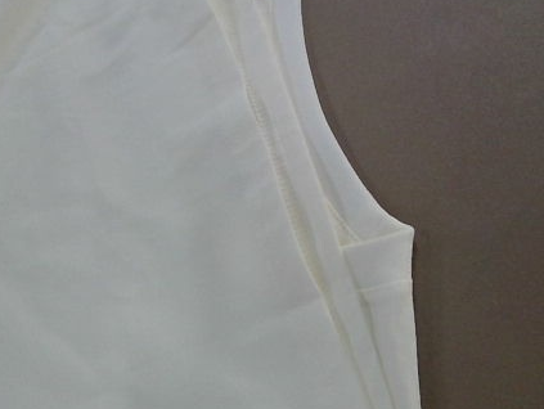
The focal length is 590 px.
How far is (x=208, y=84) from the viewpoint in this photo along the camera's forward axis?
322 millimetres

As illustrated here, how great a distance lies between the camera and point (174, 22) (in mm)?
346

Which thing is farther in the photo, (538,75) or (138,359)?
(138,359)

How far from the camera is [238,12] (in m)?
0.330

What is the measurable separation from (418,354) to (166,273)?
129 mm

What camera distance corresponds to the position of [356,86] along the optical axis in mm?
293

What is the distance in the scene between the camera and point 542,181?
0.813 ft

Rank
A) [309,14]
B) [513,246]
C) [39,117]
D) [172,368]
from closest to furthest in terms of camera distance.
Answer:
[513,246]
[172,368]
[309,14]
[39,117]

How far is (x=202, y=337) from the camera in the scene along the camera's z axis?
0.937 feet

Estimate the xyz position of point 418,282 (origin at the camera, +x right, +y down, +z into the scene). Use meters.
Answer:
(0.064, 0.034, 0.256)

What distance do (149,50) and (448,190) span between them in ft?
0.626

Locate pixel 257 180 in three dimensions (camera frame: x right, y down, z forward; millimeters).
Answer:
(-7, -12, 295)

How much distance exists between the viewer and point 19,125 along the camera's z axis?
1.211ft

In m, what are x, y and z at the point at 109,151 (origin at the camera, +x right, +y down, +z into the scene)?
(-0.091, -0.030, 0.337)

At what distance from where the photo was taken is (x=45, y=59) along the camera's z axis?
1.250 feet

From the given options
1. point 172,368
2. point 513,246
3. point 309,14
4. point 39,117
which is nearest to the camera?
point 513,246

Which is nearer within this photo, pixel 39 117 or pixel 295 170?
pixel 295 170

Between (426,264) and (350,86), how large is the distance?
97 mm

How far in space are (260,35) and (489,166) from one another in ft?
0.461

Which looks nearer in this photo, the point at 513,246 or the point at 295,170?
the point at 513,246

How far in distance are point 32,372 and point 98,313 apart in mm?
47

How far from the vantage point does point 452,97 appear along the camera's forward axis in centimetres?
27.3

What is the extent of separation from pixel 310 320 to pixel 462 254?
0.238 feet
